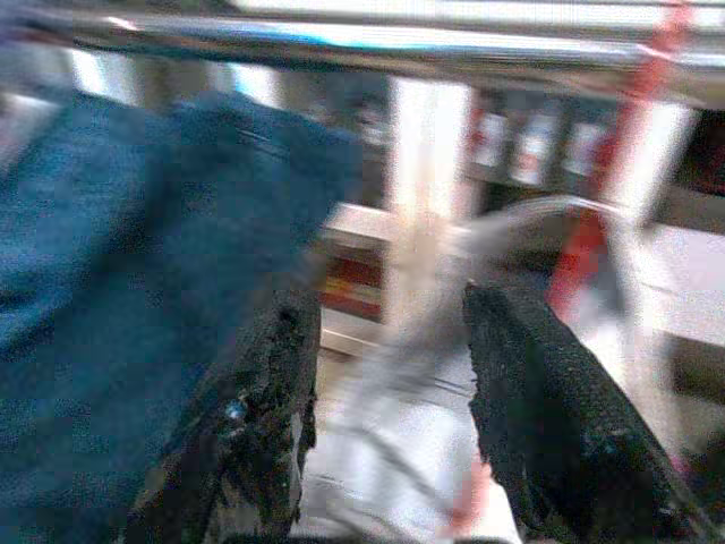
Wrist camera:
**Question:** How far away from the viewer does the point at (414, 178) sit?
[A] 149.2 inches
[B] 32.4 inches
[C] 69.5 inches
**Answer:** [B]

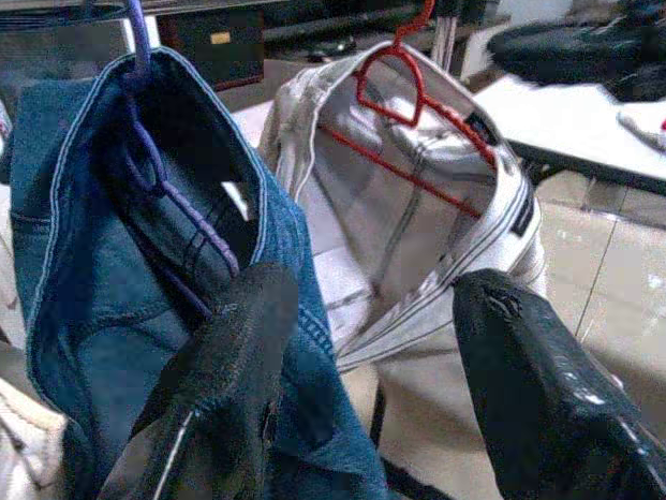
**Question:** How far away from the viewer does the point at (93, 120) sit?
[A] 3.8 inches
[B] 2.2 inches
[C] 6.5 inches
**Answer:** [C]

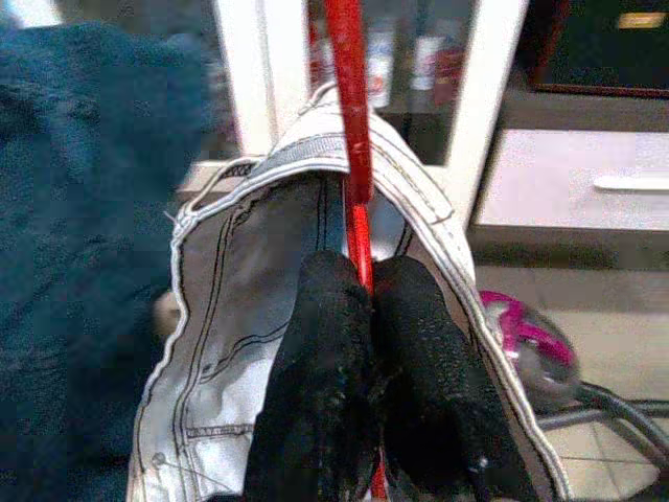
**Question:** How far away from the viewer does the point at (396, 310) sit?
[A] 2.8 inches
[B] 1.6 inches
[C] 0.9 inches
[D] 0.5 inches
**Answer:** [A]

